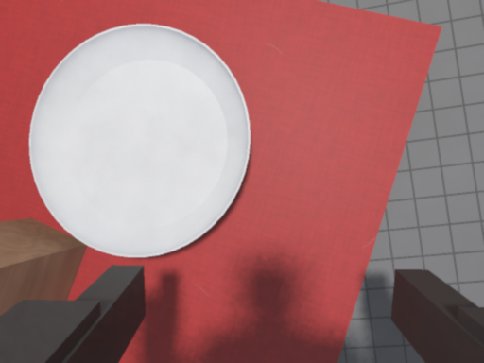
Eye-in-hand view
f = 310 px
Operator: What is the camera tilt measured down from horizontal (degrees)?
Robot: ~82 degrees
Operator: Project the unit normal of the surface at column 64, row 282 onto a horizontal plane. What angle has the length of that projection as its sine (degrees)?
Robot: ~90 degrees
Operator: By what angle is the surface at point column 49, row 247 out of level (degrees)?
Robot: ~90 degrees
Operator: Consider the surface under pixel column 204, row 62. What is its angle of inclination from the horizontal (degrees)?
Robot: ~41 degrees
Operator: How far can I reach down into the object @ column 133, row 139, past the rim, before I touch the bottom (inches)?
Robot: ~0.6 inches
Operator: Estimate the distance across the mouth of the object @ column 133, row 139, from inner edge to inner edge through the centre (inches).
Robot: ~5.6 inches
